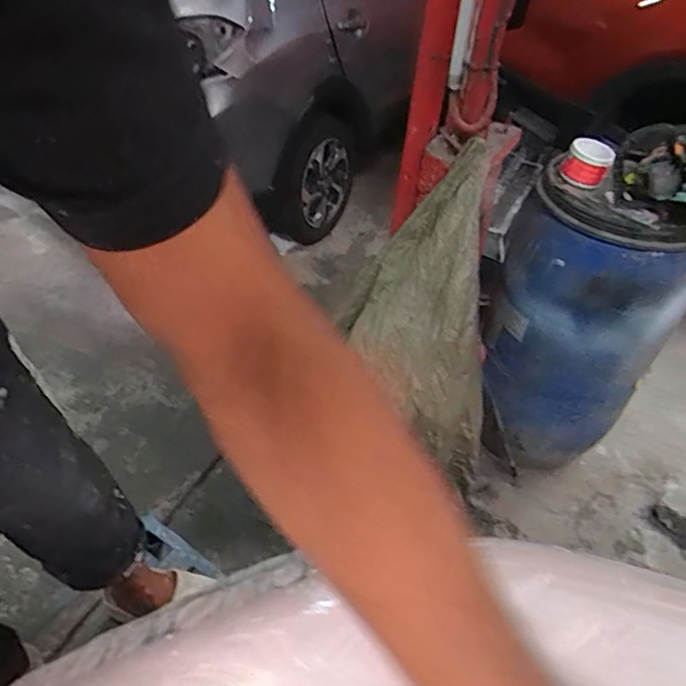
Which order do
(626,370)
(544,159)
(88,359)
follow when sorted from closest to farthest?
(626,370), (88,359), (544,159)

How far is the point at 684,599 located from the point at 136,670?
351 millimetres

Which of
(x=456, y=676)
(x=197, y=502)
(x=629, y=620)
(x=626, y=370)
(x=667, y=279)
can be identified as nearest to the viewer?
(x=456, y=676)

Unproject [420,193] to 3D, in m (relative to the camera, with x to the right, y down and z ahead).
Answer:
(0.217, -0.419, 1.499)

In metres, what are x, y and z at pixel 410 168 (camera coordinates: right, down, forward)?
(0.186, -0.479, 1.472)

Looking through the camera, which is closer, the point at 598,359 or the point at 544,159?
the point at 598,359

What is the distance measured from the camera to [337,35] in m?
2.257

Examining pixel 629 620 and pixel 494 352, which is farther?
pixel 494 352

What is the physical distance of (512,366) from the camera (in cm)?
150.3

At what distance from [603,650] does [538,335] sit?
3.825ft

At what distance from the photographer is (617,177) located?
3.974 ft

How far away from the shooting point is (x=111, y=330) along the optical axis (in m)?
2.231

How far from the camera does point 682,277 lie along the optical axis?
1.224 meters

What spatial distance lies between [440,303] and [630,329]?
43.9 centimetres

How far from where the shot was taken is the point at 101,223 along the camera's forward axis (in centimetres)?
18.1

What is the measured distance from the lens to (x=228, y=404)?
0.236 metres

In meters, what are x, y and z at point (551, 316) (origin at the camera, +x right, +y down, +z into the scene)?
(0.521, -0.066, 1.340)

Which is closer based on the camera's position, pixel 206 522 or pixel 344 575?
pixel 344 575

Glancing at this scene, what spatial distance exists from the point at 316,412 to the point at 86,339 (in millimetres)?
2249

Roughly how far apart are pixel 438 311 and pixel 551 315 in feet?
0.975

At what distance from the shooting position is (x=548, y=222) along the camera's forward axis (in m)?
1.260

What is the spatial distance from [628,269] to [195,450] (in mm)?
1403

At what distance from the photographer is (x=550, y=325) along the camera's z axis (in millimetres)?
1353
